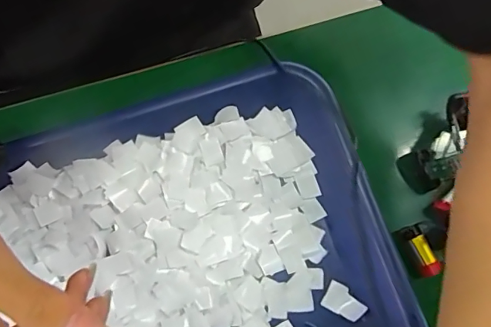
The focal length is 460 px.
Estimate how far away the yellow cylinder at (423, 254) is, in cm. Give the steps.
Endpoints: (406, 227), (435, 276)
Actual size: about 4.2 cm
Size in pixels = sqrt((435 - 406)^2 + (276 - 227)^2) = 57 px
Depth = focal length * actual size / size in pixels = 460 * 4.2 / 57 = 33.9 cm
